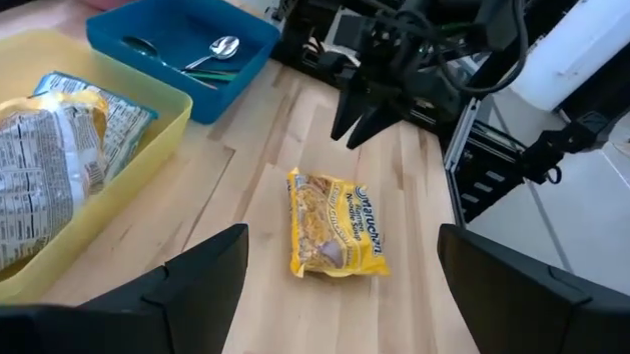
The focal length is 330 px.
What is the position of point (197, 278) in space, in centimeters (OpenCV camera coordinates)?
(-2.5, 2.2, 7.0)

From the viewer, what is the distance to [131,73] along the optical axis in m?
0.371

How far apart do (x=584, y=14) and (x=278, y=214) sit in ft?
14.759

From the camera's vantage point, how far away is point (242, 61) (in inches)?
22.84

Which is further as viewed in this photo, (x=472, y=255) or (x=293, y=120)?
(x=293, y=120)

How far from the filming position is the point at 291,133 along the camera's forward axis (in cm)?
51.5

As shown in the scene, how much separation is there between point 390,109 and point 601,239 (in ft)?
11.129

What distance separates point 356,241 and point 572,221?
3.219 m

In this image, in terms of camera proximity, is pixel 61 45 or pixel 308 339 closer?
pixel 308 339

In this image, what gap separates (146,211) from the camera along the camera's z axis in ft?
1.100

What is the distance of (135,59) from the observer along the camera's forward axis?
15.53 inches

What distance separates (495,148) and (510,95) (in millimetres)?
4061

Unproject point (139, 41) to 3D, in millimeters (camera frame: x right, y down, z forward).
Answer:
(-251, -194, 463)

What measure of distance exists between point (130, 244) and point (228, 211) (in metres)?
0.104

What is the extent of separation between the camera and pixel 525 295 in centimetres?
6.8

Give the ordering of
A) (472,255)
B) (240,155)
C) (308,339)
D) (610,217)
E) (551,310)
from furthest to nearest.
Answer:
(610,217), (240,155), (308,339), (472,255), (551,310)

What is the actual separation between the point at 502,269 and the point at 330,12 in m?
0.604

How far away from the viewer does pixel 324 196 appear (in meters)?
0.394

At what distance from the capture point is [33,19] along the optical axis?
453mm

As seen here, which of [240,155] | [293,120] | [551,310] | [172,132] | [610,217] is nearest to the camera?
[551,310]

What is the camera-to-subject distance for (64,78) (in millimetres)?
344

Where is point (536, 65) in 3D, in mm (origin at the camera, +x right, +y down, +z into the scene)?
(2642, -1334, 3834)
